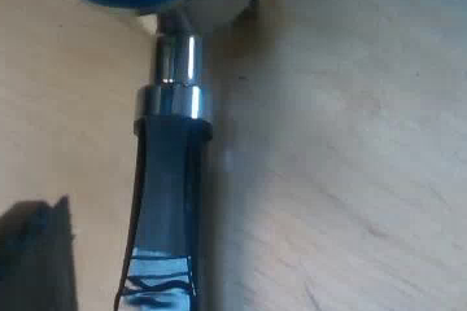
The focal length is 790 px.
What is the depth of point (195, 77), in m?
0.266
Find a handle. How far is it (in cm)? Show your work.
Location: (157, 310)
Endpoints: (130, 234), (197, 239)
Apparent size = sqrt((197 - 130)**2 + (239 - 234)**2) = 67 px
Actual size ~ 2.0 cm
Depth = focal length * actual size / apparent size = 790 * 2.0 / 67 = 23.6 cm
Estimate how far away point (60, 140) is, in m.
0.294
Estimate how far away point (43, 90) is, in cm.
30.5
